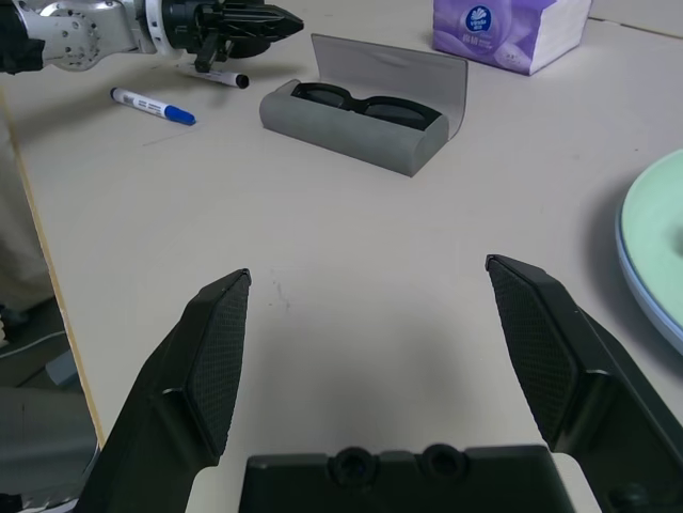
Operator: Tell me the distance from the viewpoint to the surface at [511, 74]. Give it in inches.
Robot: 15.9 inches.
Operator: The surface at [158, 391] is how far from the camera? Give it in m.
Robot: 0.079 meters.
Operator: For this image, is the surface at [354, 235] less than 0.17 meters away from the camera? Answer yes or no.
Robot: No.
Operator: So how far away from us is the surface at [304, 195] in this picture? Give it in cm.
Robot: 30.6 centimeters.
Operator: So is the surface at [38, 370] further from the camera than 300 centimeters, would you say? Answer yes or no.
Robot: No.
